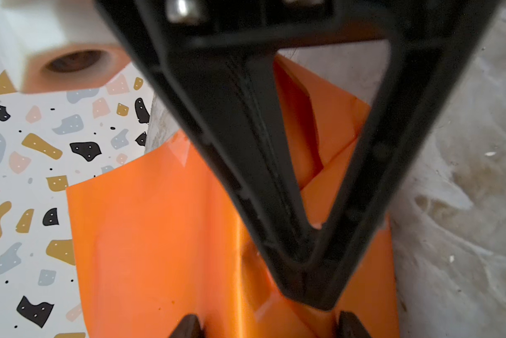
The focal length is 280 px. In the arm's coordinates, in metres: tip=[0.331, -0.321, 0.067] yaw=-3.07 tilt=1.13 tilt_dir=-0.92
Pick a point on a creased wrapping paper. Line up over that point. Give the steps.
Creased wrapping paper: at (156, 256)
Going straight down, the gripper lands at: (365, 318)
Gap right in the picture ≈ -0.049 m
Gap up in the picture ≈ 0.025 m
Picture right, in the arm's axes = (cos(yaw), sin(yaw)) = (cos(-3.07), sin(-3.07)) = (-0.997, -0.072)
Picture up, in the arm's axes = (-sin(yaw), cos(yaw)) = (0.072, -0.997)
Move = gap right × picture right + gap up × picture up = -0.049 × (-0.997, -0.072) + 0.025 × (0.072, -0.997) = (0.051, -0.021) m
New position = tip + move = (0.331, -0.321) + (0.051, -0.021) = (0.382, -0.342) m
Length of the move = √(0.051² + (-0.021)²) = 0.055 m
Lined up before the move (within 0.02 m)? 0.055 ≥ 0.02, so no
